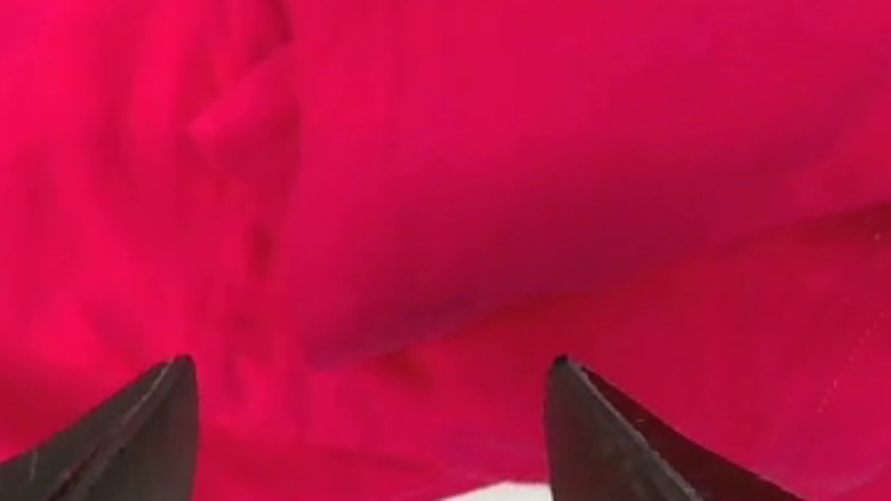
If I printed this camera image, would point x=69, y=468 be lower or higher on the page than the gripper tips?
lower
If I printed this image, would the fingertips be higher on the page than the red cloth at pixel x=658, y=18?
no
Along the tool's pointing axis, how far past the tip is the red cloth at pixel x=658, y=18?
6.0 centimetres
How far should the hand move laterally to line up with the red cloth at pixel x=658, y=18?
5.0 centimetres to the right
